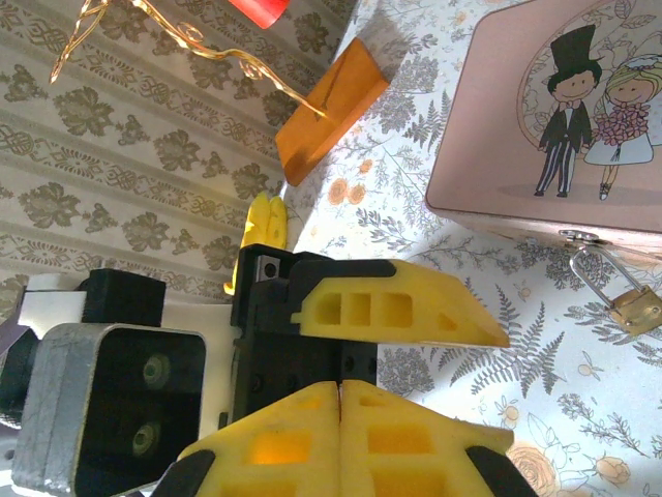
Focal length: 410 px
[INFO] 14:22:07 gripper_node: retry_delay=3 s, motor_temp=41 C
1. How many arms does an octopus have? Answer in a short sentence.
An octopus has eight arms.
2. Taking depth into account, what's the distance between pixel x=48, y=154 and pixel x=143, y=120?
0.135 m
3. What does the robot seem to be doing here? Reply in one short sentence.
It seems to be working near a pink case on a patterned tabletop, perhaps getting ready to handle it or its lock.
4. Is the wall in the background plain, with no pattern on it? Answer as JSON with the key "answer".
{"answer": "no"}
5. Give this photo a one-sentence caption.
A yellow-fingered gripper hovers over a floral tablecloth beside a pink case decorated with a cartoon bride and groom.
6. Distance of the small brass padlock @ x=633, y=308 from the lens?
0.267 m
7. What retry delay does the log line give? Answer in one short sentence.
The retry delay is 3 s.
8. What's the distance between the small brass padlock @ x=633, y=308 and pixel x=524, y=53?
0.200 m
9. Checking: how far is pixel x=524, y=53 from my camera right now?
0.305 m
